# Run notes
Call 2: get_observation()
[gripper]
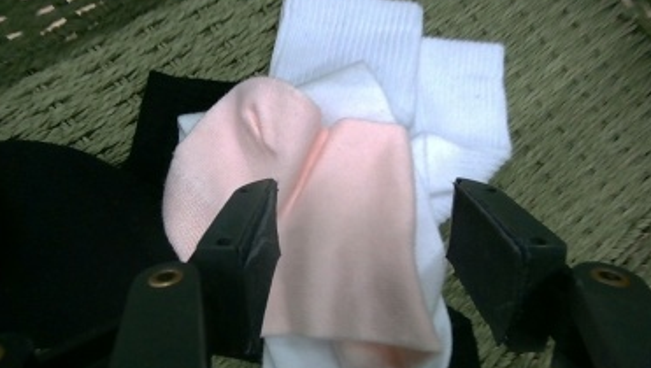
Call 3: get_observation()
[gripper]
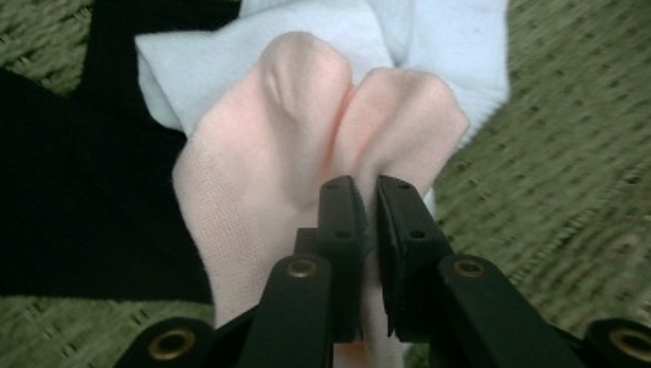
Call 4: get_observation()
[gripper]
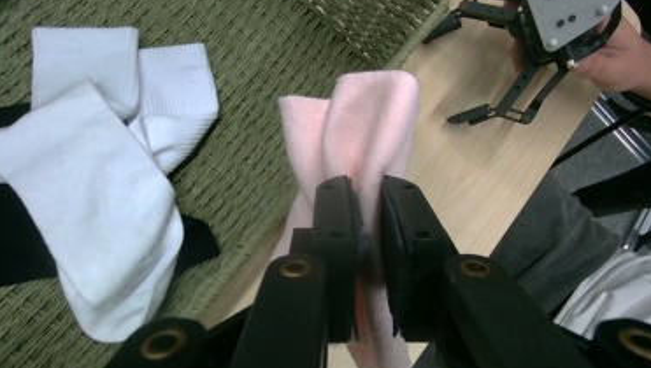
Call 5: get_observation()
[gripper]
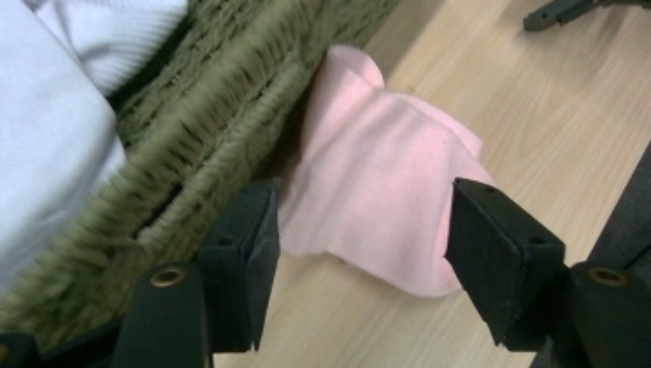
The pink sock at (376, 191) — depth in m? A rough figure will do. 0.20 metres
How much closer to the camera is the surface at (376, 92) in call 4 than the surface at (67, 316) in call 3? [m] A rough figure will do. 0.04 metres
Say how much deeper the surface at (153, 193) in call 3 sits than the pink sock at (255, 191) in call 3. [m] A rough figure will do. 0.03 metres
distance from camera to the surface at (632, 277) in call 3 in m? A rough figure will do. 0.14 metres
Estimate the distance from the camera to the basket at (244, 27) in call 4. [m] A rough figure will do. 0.32 metres
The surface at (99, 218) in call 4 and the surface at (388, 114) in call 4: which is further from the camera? The surface at (99, 218) in call 4
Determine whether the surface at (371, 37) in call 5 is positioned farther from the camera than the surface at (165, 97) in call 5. Yes
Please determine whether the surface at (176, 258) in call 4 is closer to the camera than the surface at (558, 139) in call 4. Yes
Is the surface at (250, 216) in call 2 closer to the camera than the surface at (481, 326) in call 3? No
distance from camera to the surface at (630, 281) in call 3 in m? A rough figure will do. 0.14 metres
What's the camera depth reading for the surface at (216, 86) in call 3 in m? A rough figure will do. 0.11 metres
